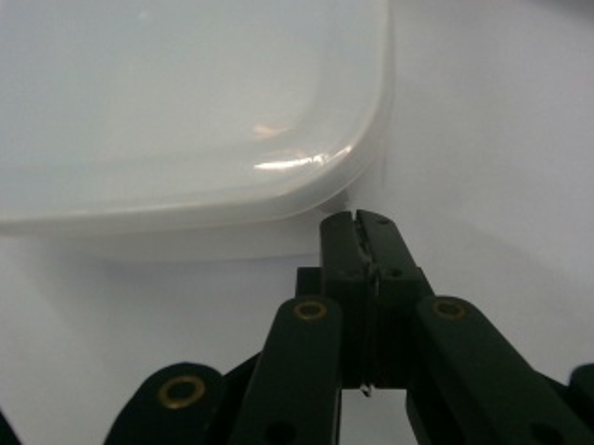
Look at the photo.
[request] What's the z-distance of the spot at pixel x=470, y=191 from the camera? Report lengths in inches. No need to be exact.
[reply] 5 inches
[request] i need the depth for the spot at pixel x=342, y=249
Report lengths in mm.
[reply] 91 millimeters
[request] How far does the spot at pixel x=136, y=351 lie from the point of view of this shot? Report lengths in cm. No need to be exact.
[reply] 15 centimeters
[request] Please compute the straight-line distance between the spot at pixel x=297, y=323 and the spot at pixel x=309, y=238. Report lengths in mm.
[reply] 69 millimeters
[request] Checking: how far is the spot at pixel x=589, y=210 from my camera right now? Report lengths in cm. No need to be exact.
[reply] 13 centimeters
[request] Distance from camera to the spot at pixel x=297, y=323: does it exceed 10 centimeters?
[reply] No
